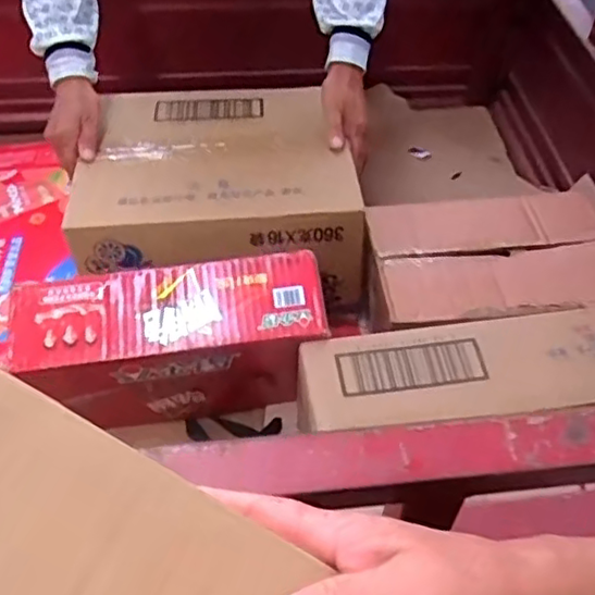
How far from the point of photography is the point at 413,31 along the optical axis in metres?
1.261

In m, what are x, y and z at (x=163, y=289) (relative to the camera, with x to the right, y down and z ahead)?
(-0.145, -0.008, 0.753)

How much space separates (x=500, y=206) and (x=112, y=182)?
49.2 centimetres

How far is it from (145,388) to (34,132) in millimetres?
720

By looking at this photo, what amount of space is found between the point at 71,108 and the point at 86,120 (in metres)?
0.027

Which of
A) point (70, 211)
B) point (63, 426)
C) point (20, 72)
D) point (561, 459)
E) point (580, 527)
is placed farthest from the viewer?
point (20, 72)

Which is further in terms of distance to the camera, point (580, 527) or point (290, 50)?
point (290, 50)

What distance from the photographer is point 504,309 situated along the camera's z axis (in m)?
0.788

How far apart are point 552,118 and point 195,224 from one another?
2.006 ft

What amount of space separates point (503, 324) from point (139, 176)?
1.551 ft

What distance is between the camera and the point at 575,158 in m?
1.033

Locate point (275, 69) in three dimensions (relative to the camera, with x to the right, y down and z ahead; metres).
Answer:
(-0.039, -0.412, 1.253)

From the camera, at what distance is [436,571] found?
0.265 metres

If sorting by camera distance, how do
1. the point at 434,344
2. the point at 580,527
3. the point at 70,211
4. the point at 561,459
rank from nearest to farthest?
the point at 561,459 < the point at 580,527 < the point at 434,344 < the point at 70,211

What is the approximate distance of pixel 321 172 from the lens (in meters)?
0.879

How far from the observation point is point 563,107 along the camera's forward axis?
1.053 meters

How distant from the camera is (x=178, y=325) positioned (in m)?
0.733

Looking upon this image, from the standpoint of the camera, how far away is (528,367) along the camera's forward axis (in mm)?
709

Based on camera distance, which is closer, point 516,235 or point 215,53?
point 516,235

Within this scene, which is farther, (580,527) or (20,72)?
(20,72)

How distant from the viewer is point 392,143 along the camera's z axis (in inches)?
50.30

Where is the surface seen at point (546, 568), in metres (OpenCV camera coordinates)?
(0.107, 0.116, 0.294)

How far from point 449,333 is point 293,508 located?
0.473 m
